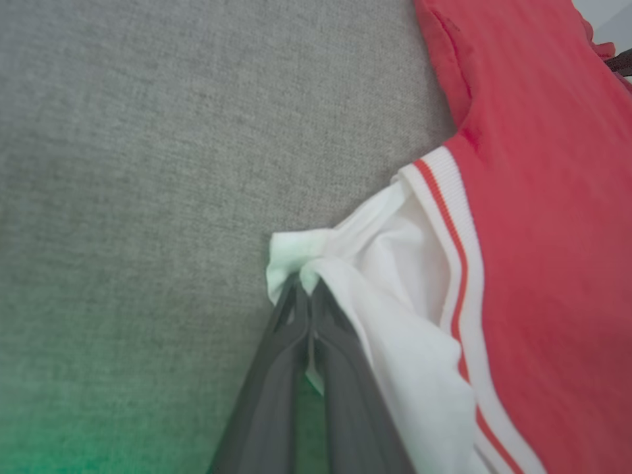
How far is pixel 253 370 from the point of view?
6.6 centimetres

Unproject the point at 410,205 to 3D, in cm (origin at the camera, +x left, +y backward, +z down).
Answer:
(-3.0, -10.4, -1.0)

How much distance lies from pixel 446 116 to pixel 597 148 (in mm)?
87

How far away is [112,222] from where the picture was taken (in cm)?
7.5

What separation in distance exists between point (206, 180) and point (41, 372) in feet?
0.183

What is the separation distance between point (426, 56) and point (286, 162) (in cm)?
8.2

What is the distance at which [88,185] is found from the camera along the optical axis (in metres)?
0.074

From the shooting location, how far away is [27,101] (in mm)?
72

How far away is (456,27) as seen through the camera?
0.129 metres

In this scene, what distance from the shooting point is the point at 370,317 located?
0.275 feet

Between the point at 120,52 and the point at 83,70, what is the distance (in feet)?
0.034

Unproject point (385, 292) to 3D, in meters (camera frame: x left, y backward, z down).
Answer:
(-0.020, -0.092, 0.016)

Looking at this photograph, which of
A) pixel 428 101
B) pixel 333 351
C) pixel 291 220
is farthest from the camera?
pixel 428 101

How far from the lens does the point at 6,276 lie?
0.218 feet

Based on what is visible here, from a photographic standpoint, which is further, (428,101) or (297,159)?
(428,101)

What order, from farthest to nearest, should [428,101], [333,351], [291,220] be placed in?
[428,101] > [291,220] > [333,351]

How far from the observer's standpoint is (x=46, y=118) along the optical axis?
0.073 meters

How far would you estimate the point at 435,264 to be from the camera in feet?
0.335

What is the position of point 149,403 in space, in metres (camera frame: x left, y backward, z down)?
(0.038, -0.074, 0.038)

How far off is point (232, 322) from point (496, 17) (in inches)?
6.79

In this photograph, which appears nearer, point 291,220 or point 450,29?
point 291,220

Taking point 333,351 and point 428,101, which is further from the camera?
point 428,101

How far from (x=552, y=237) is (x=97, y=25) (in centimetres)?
17.0
